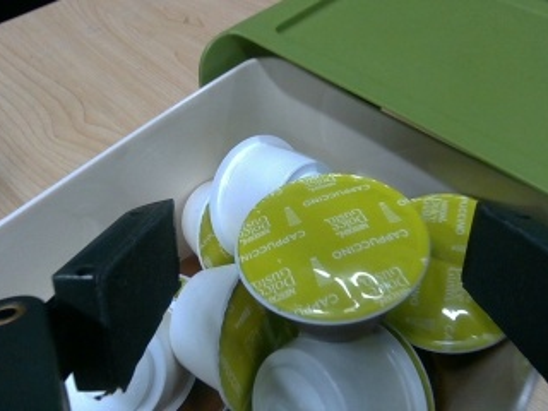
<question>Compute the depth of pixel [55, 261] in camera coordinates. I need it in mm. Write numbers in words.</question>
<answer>one hundred twenty-seven millimetres</answer>
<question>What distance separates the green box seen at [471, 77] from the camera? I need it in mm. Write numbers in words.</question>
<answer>one hundred thirty millimetres</answer>
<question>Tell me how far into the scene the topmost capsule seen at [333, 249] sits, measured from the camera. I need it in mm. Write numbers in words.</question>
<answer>ninety-eight millimetres</answer>
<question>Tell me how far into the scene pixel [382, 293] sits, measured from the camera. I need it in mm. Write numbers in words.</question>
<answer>eighty-eight millimetres</answer>
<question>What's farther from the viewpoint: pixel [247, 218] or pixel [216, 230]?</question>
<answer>pixel [216, 230]</answer>
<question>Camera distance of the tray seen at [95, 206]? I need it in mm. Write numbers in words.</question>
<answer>one hundred twenty-eight millimetres</answer>
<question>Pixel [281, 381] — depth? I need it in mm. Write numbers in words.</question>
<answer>one hundred four millimetres</answer>
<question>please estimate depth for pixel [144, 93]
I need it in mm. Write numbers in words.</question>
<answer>three hundred seventeen millimetres</answer>
